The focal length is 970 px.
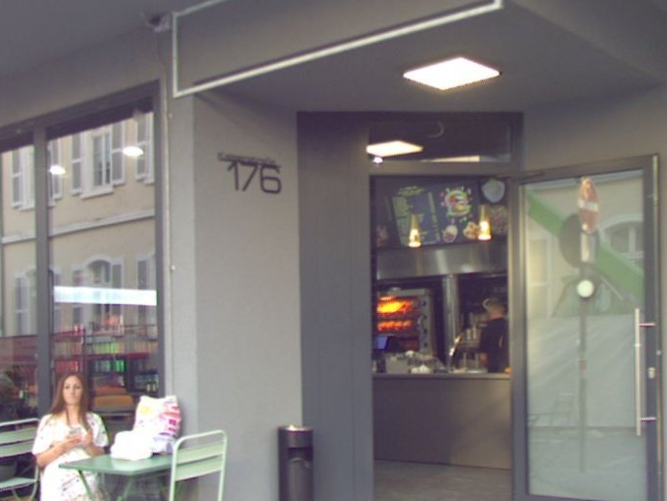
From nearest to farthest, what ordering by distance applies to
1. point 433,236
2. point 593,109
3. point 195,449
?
point 195,449, point 593,109, point 433,236

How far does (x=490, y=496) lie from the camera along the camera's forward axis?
709 centimetres

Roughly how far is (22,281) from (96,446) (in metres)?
6.82

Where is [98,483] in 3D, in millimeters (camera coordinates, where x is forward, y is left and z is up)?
(5875, 1466, -1406)

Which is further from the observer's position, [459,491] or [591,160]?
[459,491]

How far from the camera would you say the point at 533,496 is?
671 cm

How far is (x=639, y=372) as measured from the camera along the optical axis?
6.49 meters

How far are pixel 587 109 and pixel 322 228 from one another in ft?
6.51

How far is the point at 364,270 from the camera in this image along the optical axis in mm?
6845

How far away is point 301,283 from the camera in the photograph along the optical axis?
682cm

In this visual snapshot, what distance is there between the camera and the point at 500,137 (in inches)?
325

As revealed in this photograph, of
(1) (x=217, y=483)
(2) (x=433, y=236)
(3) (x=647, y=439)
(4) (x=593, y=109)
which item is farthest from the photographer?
(2) (x=433, y=236)

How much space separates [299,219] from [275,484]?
1.79 meters

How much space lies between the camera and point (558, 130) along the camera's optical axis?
6.98 m

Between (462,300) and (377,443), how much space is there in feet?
18.7

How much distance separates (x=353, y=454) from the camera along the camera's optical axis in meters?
6.71

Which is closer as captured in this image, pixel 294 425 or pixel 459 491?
pixel 294 425

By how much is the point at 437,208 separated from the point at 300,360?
5.07m

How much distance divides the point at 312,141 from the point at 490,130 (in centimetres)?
171

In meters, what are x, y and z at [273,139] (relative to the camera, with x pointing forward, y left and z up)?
(6.69, 0.41, 0.73)

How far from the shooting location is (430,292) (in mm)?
12239

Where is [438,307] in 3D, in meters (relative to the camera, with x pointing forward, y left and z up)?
(12.47, -1.34, -0.72)

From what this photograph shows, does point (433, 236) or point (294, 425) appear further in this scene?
point (433, 236)
